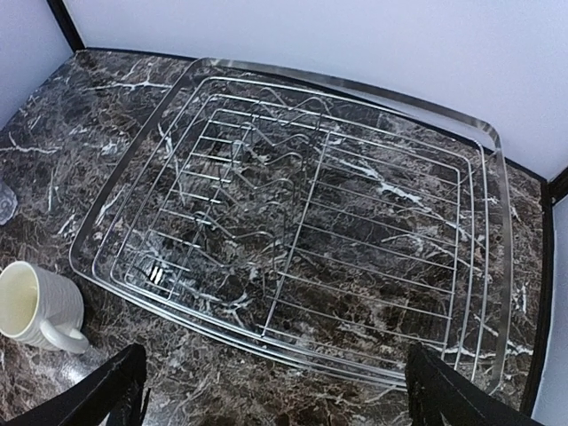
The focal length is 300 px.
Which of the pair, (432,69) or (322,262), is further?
(432,69)

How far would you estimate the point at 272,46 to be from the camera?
19.00 inches

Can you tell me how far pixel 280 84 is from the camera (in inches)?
19.29

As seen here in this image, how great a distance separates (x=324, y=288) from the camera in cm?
33.3

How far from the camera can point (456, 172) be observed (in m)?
0.401

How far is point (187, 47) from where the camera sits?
0.555m

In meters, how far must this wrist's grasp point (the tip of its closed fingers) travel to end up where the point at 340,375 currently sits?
0.239

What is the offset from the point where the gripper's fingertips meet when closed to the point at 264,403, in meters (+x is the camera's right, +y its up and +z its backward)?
(-0.013, -0.147, -0.184)

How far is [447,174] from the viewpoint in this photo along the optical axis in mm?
400

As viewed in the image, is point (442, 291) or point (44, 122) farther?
point (44, 122)

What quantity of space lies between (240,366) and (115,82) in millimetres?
573

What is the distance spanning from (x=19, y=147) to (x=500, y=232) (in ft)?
2.875

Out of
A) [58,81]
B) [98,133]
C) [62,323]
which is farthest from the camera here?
[58,81]

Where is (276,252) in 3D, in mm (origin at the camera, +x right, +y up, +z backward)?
(1, -45, -356)

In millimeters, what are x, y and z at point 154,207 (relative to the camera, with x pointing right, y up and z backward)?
(-163, 9, -389)

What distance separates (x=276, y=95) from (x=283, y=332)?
1.195 ft

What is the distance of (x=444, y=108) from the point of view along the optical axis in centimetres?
31.4

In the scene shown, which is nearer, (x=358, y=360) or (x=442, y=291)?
(x=358, y=360)

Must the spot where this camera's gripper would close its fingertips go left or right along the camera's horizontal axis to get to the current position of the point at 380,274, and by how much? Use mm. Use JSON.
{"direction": "right", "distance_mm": 122}

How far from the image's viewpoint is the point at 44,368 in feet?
0.932

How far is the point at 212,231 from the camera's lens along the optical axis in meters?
0.370

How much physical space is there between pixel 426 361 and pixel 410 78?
45.8 centimetres

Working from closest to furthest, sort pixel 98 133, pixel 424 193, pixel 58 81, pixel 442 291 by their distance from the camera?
pixel 442 291 → pixel 424 193 → pixel 98 133 → pixel 58 81

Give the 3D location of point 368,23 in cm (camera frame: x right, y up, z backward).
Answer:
(13.7, 27.9, -37.3)

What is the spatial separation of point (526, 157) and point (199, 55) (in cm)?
66.9

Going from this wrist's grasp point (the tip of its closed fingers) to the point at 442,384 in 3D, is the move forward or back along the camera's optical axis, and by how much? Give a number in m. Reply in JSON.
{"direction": "back", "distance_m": 0.025}

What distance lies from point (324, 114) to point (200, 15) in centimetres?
30.5
